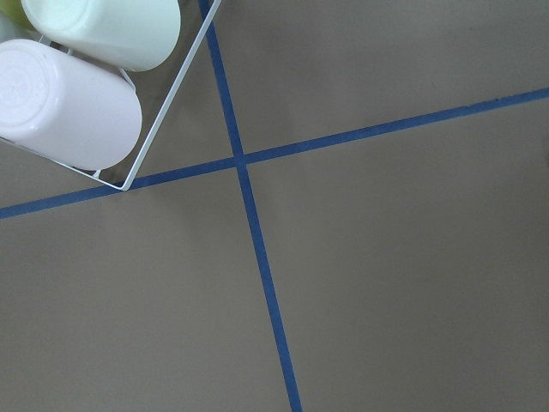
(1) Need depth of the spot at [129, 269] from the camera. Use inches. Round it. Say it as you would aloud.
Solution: Fifteen inches
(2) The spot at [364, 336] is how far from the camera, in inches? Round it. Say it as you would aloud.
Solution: Fifteen inches
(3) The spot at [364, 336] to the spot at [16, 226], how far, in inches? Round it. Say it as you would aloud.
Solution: Fourteen inches
